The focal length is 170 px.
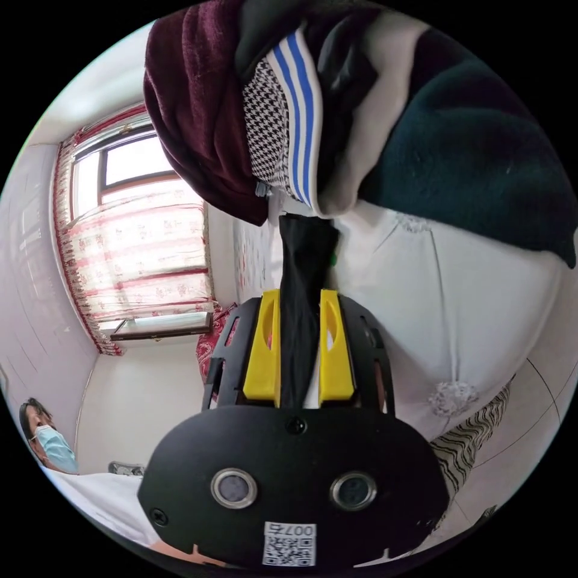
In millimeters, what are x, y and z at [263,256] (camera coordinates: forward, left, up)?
(543, 80, 122)

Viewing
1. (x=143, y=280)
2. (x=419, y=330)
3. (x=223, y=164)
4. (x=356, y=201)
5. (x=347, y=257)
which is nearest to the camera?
(x=419, y=330)

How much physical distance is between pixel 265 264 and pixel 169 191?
1.955 m

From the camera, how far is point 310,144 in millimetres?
93

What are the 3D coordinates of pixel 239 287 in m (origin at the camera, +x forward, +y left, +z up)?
(2.128, 0.623, 0.088)

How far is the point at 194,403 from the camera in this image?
166.2 cm

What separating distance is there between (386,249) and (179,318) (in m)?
2.504

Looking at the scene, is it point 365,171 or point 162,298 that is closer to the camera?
point 365,171

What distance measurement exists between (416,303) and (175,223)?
2255 mm

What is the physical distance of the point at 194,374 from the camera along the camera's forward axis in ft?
6.270

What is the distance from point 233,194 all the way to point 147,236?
6.496 feet

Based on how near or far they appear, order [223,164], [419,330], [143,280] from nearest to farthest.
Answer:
[419,330] < [223,164] < [143,280]

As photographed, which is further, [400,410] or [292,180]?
[292,180]

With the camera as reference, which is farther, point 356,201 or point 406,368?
point 356,201

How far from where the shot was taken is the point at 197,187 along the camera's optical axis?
0.355 m

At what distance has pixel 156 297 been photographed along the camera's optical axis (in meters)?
1.913

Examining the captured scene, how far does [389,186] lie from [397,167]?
1.4 centimetres

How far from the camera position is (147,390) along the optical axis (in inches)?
61.43

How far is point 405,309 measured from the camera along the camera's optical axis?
9.3 centimetres

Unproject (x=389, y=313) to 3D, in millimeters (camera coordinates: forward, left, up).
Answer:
(106, -71, -13)

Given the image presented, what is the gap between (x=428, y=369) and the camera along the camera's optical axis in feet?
0.245

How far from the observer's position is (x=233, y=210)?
0.409 m

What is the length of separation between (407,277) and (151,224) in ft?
7.705
